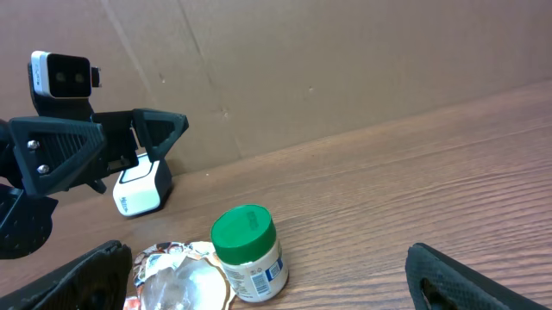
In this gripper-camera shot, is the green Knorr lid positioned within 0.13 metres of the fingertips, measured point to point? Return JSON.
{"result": false}
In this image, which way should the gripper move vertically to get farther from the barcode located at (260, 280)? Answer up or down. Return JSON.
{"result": "up"}
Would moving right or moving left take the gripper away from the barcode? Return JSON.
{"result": "right"}
